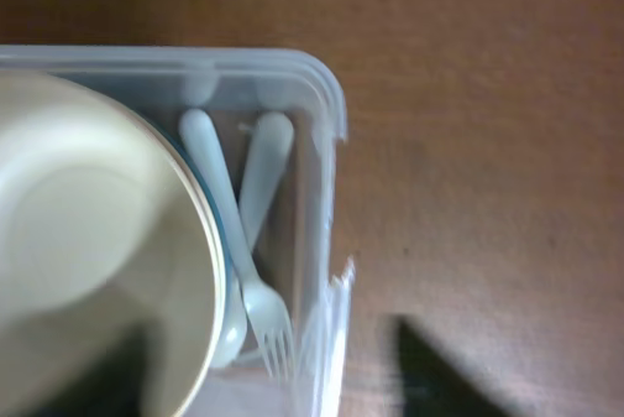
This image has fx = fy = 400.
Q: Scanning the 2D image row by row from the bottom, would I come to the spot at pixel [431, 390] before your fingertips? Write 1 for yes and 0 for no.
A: 1
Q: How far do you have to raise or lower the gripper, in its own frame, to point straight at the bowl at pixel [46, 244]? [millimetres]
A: 46 millimetres down
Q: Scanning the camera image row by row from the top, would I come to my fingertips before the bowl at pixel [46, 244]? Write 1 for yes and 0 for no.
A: 0
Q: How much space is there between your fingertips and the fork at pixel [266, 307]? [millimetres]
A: 146 millimetres
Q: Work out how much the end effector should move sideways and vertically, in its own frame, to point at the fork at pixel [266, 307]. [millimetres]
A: 3 millimetres right; 89 millimetres down
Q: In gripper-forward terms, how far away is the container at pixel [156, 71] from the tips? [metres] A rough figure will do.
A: 0.08 metres
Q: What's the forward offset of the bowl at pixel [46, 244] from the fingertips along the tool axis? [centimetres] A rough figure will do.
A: 12 centimetres
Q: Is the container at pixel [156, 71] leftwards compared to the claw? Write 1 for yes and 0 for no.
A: 1
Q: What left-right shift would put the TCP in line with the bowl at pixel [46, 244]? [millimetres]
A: 119 millimetres left
